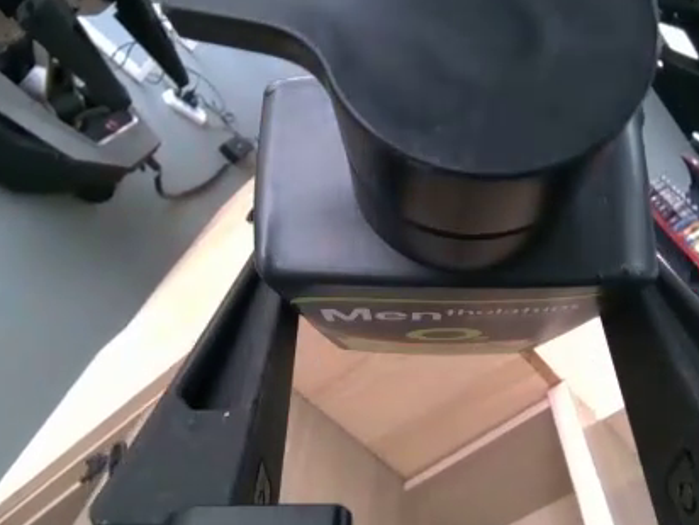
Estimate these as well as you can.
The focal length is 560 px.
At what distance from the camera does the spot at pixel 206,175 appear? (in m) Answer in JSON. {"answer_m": 2.423}
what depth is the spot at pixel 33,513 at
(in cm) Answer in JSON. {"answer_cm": 86.3}
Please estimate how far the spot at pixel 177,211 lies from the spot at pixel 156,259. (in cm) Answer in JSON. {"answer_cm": 30.9}
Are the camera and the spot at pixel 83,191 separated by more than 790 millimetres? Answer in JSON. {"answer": true}
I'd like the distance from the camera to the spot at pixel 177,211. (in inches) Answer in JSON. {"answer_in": 82.9}
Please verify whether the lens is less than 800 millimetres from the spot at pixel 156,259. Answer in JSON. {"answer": false}
